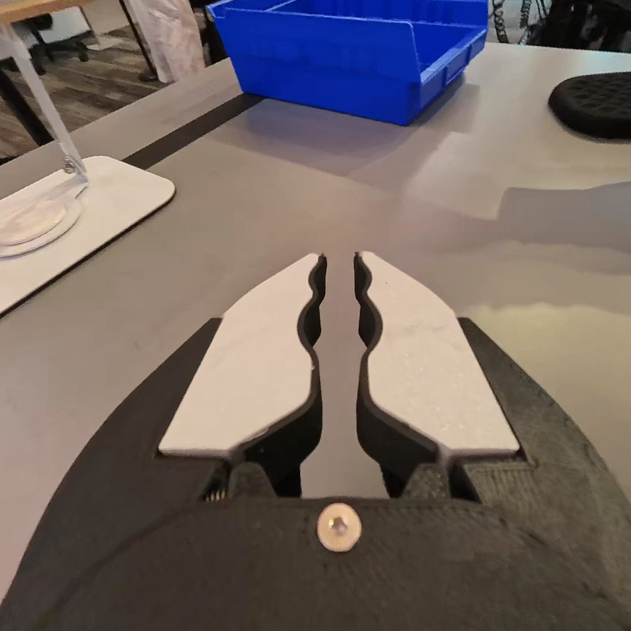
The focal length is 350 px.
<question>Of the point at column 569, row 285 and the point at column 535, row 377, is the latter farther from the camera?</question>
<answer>No.</answer>
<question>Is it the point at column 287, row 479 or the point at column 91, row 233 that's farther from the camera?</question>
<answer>point at column 91, row 233</answer>
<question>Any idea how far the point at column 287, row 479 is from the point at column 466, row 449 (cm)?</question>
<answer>3.4</answer>
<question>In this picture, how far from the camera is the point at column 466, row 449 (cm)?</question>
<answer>6.2</answer>
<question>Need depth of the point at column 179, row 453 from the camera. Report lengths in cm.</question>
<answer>6.6</answer>
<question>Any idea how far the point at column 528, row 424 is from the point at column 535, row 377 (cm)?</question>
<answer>15.6</answer>
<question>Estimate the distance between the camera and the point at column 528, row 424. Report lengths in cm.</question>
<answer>6.5</answer>
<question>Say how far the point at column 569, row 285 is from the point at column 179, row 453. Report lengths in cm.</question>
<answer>25.9</answer>
